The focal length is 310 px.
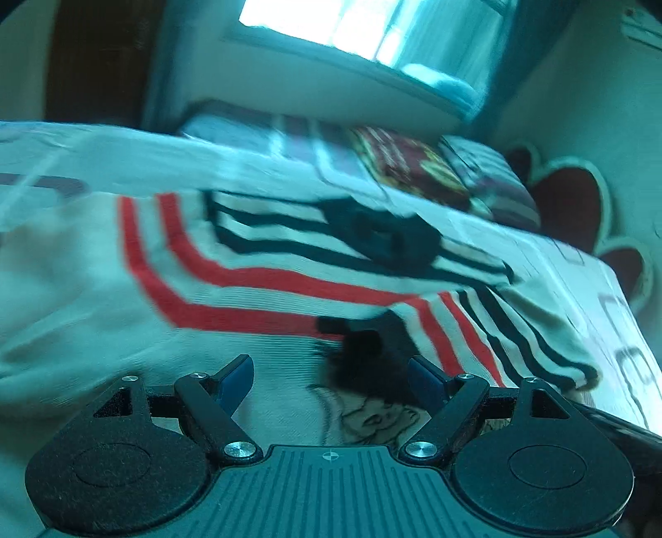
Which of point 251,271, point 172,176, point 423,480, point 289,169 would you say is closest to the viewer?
point 423,480

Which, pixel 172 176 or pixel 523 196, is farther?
pixel 523 196

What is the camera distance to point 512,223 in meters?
1.32

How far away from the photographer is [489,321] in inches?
11.26

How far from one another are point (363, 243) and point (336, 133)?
1.47 meters

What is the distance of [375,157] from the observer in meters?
1.22

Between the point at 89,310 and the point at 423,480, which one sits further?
the point at 89,310

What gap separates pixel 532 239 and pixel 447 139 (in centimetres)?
135.2

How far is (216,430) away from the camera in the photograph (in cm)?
6.8

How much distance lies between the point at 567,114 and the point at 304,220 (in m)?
2.10

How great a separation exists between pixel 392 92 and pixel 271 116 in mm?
731

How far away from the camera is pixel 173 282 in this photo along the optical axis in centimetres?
19.0

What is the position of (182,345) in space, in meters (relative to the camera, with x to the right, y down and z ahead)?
(-0.086, 0.034, 0.161)

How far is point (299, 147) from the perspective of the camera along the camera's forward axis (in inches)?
47.51

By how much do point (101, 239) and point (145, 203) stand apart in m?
0.06

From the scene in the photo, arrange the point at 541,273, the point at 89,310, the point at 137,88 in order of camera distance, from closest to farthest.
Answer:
the point at 89,310
the point at 541,273
the point at 137,88

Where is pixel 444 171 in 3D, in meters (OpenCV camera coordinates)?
(0.540, -0.550, 1.311)

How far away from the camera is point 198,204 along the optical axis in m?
0.26

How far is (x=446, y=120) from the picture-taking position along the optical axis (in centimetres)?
167.7

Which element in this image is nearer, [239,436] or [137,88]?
[239,436]

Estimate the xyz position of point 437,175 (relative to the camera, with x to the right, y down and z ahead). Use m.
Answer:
(0.471, -0.495, 1.242)

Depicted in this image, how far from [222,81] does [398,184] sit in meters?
1.09

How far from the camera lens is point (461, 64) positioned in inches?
83.39
